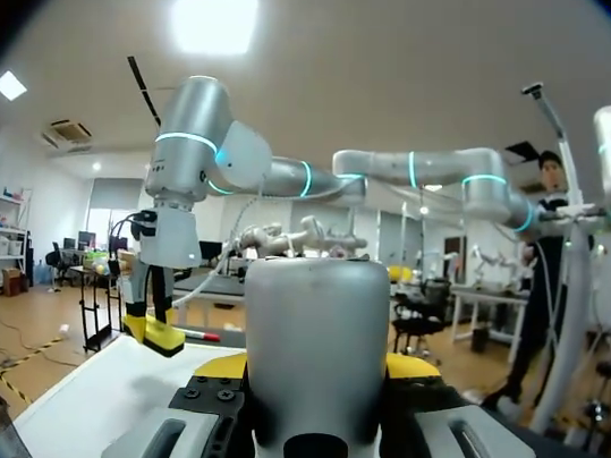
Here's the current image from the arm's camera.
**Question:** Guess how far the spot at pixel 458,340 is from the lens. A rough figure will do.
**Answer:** 2.6 meters

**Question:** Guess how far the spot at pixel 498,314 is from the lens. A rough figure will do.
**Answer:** 2.6 meters

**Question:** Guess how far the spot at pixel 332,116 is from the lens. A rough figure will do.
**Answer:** 2.6 meters

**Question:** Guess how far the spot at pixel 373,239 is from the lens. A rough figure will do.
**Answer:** 4.9 meters

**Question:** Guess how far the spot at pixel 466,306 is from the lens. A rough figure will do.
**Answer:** 3.5 meters

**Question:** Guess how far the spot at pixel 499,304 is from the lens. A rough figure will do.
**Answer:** 2.7 meters

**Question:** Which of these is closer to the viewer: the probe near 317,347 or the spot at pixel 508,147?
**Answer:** the probe near 317,347

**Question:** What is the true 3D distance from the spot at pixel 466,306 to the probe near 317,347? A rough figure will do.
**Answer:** 4.7 meters

